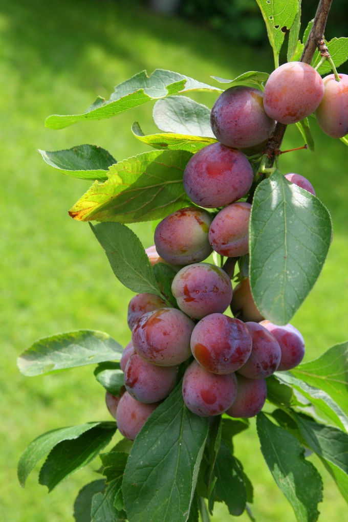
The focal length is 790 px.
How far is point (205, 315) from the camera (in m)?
0.476
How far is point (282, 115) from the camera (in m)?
0.441
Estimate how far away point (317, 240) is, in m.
0.428
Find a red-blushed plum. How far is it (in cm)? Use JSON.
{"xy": [217, 176], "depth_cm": 44.9}
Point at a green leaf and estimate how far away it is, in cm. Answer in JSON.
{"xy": [132, 95], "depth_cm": 46.6}
